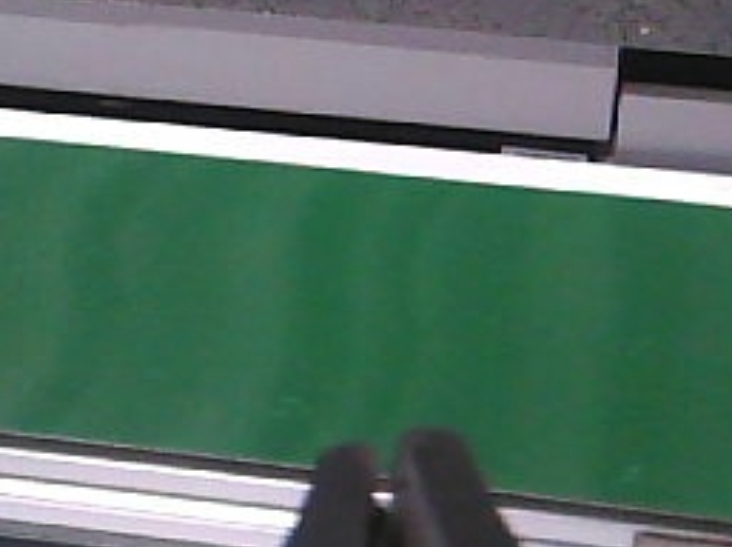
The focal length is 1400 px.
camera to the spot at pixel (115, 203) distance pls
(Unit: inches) 16.4
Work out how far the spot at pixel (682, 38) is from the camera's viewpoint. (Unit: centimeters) 57.3
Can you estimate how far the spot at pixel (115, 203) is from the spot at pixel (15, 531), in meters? 0.114
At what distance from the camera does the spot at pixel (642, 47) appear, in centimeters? 57.8
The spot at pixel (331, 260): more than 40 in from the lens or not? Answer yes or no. No.
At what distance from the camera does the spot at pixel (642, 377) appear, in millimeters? 349
